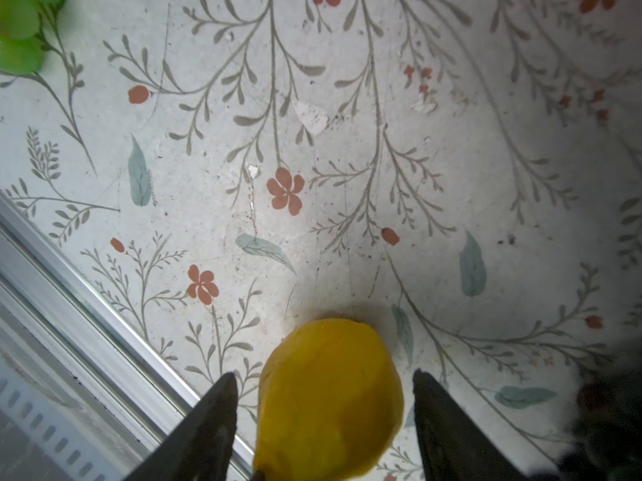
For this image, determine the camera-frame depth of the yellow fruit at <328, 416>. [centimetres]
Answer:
8.3
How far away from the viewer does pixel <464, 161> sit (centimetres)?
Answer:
10.2
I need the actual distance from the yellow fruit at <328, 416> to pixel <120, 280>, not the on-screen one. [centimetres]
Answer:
13.0
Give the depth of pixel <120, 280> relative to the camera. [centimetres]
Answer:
14.8
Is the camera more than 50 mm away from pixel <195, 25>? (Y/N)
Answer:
Y.
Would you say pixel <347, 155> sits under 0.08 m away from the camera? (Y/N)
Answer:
N.
